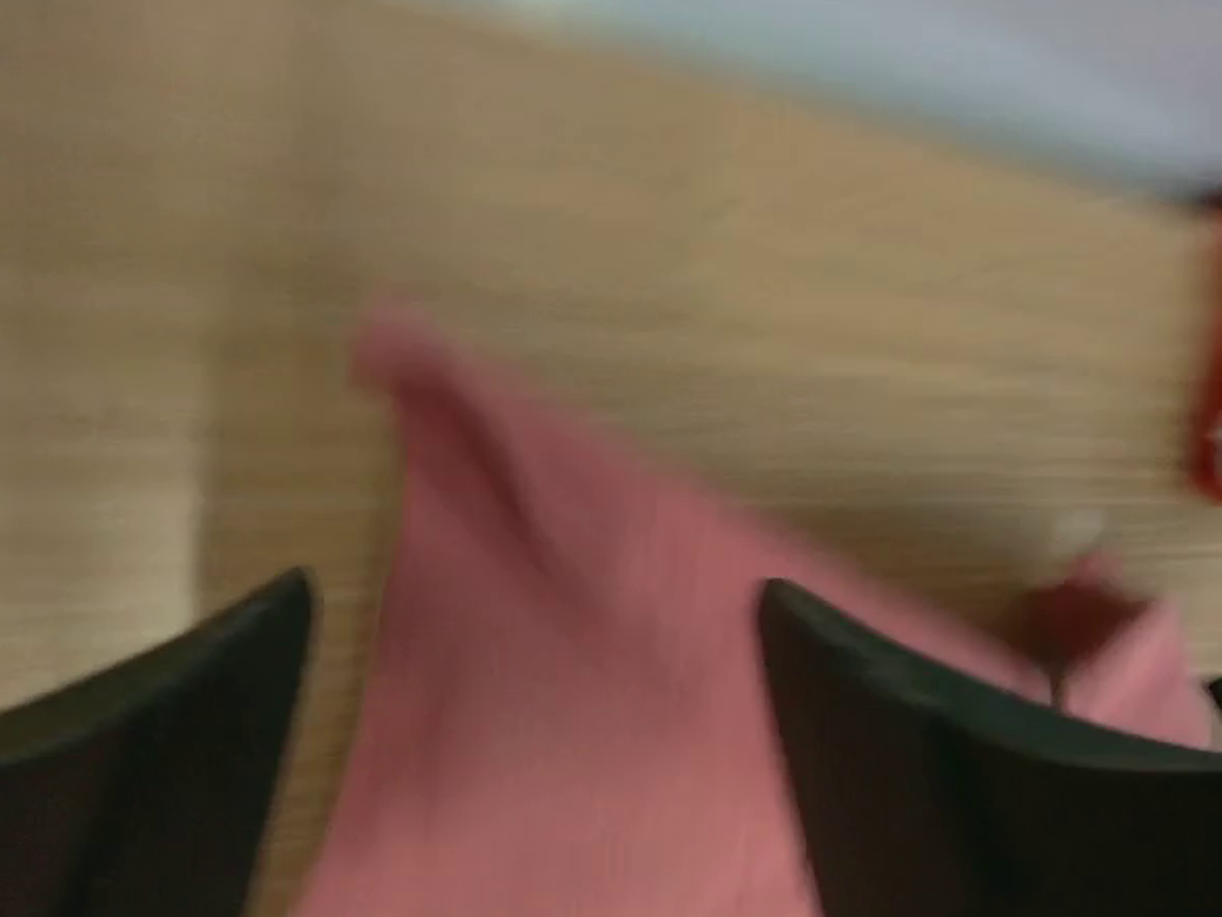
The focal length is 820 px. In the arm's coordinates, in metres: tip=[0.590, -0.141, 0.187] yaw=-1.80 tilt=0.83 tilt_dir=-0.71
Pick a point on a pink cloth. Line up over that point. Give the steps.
Pink cloth: at (564, 807)
Where the gripper would land: (343, 469)
Gap right in the picture ≈ 0.087 m
Gap up in the picture ≈ -0.153 m
Picture right, in the arm's axes = (cos(yaw), sin(yaw)) = (cos(-1.80), sin(-1.80)) = (-0.227, -0.974)
Picture up, in the arm's axes = (-sin(yaw), cos(yaw)) = (0.974, -0.227)
Move = gap right · picture right + gap up · picture up = 0.087 · (-0.227, -0.974) + (-0.153) · (0.974, -0.227) = (-0.169, -0.050) m
New position = tip + move = (0.590, -0.141) + (-0.169, -0.050) = (0.421, -0.191) m
Length of the move = √((-0.169)² + (-0.050)²) = 0.176 m
Lined up already (within 0.02 m)? 0.176 ≥ 0.02, so no
